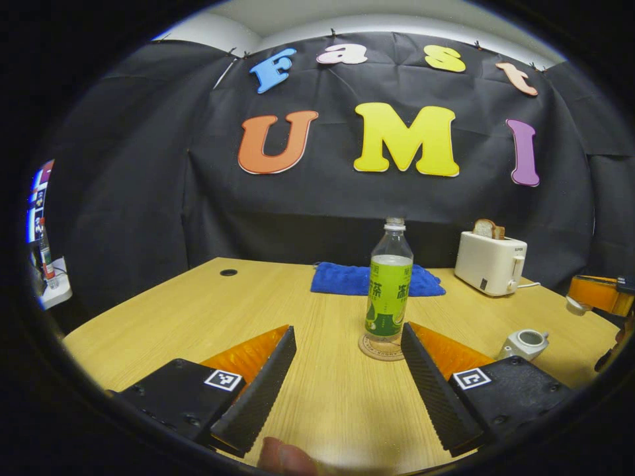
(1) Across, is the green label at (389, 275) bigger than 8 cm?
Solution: No
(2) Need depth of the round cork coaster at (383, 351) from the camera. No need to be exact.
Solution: Close to 25 cm.
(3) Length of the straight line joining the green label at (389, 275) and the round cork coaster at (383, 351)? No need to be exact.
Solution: About 13 cm.
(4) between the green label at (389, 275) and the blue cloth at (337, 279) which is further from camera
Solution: It's the blue cloth.
